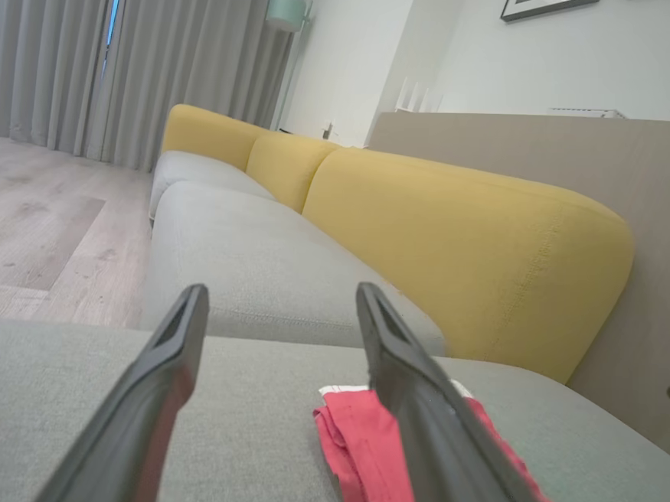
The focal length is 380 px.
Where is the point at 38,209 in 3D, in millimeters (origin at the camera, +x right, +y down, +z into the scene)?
(-1337, -194, 1519)

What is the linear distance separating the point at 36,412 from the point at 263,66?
3.669m

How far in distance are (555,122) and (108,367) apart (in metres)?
1.239

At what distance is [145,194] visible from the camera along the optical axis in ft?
7.862

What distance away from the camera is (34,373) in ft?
0.809

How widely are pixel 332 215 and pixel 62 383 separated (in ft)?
4.076

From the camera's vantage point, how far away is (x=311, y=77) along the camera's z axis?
9.256 feet

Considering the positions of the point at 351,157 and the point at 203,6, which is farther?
the point at 203,6

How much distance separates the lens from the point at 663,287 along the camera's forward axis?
2.739ft

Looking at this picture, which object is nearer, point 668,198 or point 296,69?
point 668,198

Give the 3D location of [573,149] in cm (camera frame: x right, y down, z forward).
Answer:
(61.7, -26.3, 106.5)

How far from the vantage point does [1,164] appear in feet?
6.443

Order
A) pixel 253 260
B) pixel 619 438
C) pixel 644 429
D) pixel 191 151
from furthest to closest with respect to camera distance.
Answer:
pixel 191 151
pixel 644 429
pixel 253 260
pixel 619 438

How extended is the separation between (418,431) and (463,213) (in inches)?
35.06

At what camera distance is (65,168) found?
2372 mm

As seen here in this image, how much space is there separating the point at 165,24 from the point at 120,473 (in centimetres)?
372.0

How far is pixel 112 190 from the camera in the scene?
2243mm

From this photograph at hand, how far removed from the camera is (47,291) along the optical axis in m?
0.966

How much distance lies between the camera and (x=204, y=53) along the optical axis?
314.4 cm

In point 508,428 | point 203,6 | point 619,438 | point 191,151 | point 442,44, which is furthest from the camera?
point 203,6

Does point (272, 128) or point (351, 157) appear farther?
point (272, 128)

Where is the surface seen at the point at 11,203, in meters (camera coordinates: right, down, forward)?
(-1.442, -0.217, 1.474)

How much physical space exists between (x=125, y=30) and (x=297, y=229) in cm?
287.5
